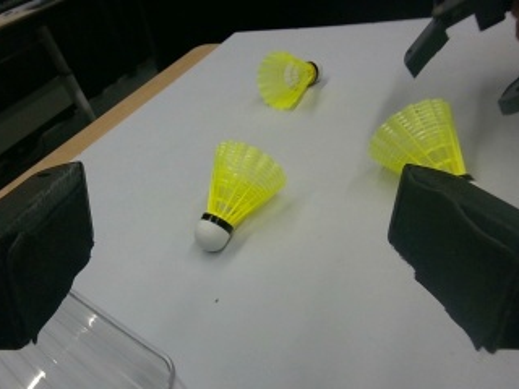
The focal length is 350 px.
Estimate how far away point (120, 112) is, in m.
0.574
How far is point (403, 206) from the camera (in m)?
0.088
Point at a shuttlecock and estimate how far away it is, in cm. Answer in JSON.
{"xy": [287, 73], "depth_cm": 42.2}
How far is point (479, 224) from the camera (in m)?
0.067
